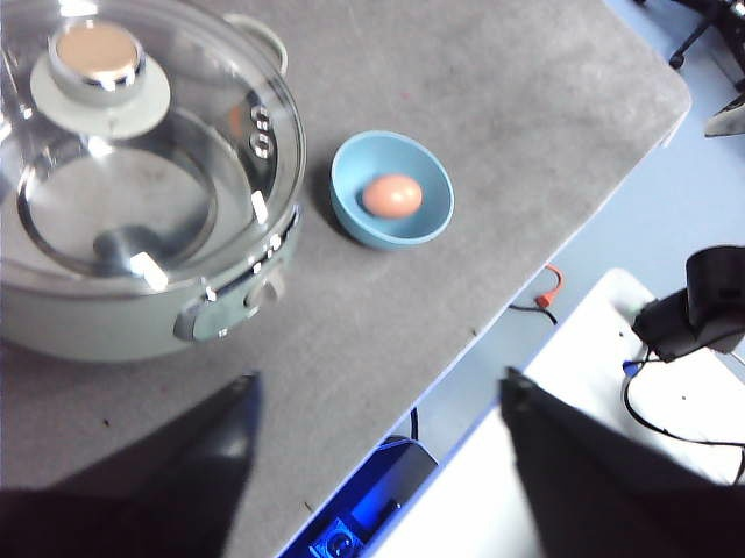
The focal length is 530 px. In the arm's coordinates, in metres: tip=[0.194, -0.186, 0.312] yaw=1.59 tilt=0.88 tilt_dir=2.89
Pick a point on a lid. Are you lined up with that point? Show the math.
Lid: pixel (184, 163)
Where the gripper would land if lowered vertically: (257, 500)
Gap right in the picture ≈ -0.089 m
Gap up in the picture ≈ 0.255 m
Picture right, in the arm's axes = (cos(yaw), sin(yaw)) = (cos(1.59), sin(1.59)) = (-0.019, 1.000)
Picture up, in the arm's axes = (-sin(yaw), cos(yaw)) = (-1.000, -0.019)
Move = gap right × picture right + gap up × picture up = -0.089 × (-0.019, 1.000) + 0.255 × (-1.000, -0.019) = (-0.253, -0.094) m
Target = tip + move = (0.194, -0.186) + (-0.253, -0.094) = (-0.059, -0.280) m
Length of the move = √((-0.253)² + (-0.094)²) = 0.270 m
Lined up (within 0.02 m)? 0.270 ≥ 0.02, so no
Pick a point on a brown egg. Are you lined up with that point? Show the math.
Brown egg: pixel (391, 197)
Where the gripper would land if lowered vertically: (257, 500)
Gap right in the picture ≈ 0.090 m
Gap up in the picture ≈ 0.252 m
Picture right, in the arm's axes = (cos(yaw), sin(yaw)) = (cos(1.59), sin(1.59)) = (-0.019, 1.000)
Picture up, in the arm's axes = (-sin(yaw), cos(yaw)) = (-1.000, -0.019)
Move = gap right × picture right + gap up × picture up = 0.090 × (-0.019, 1.000) + 0.252 × (-1.000, -0.019) = (-0.254, 0.085) m
Target = tip + move = (0.194, -0.186) + (-0.254, 0.085) = (-0.060, -0.101) m
Length of the move = √((-0.254)² + 0.085²) = 0.268 m
Lined up (within 0.02 m)? 0.268 ≥ 0.02, so no
